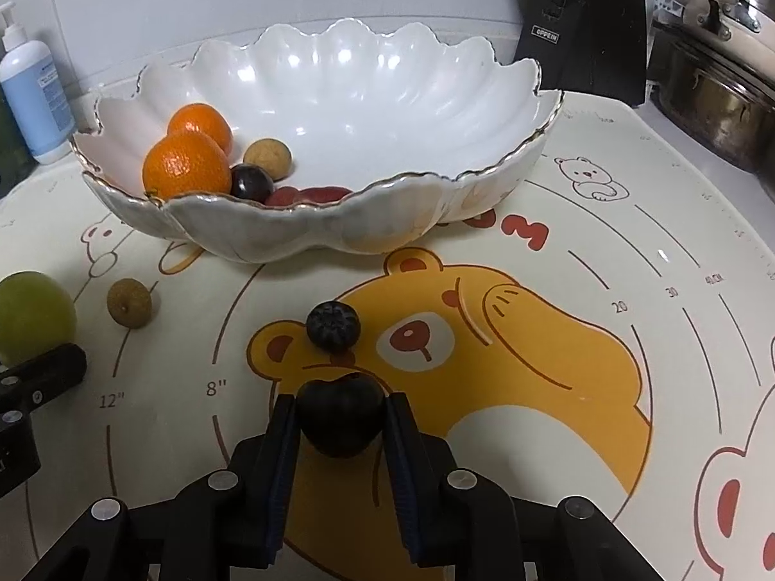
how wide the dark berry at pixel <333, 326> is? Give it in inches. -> About 0.9 in across.
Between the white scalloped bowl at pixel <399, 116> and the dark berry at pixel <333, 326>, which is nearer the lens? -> The dark berry, I think.
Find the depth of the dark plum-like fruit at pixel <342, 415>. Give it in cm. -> Roughly 10.8 cm.
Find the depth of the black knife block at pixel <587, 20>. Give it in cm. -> Depth: 25.9 cm.
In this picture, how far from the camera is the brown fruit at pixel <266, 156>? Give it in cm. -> 21.0 cm or so.
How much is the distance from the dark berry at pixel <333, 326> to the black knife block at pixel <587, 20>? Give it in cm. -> Roughly 39.5 cm in a straight line.
